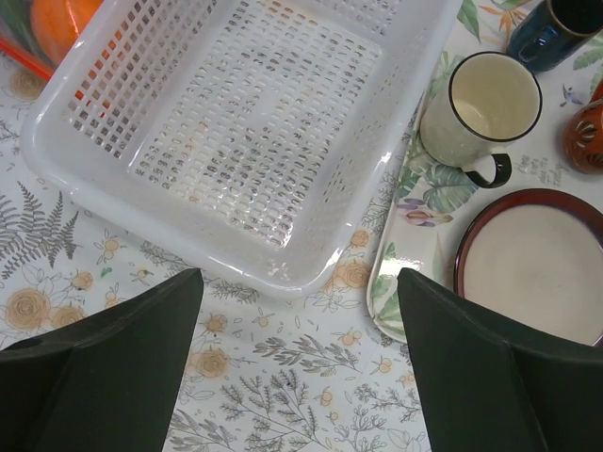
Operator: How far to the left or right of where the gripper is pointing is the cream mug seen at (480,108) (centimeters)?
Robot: right: 19.4 cm
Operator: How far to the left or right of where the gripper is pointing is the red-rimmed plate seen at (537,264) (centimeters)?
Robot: right: 25.6 cm
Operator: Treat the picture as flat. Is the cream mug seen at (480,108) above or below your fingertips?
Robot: above
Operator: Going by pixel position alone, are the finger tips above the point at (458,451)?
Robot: yes
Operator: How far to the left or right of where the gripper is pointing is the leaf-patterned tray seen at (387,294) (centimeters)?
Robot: right: 9.1 cm
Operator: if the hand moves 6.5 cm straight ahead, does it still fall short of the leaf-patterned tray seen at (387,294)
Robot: yes
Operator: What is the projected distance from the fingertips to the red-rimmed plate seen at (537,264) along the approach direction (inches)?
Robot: 5.8 in
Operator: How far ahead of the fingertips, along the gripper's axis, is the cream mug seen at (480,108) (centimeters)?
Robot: 27.6 cm
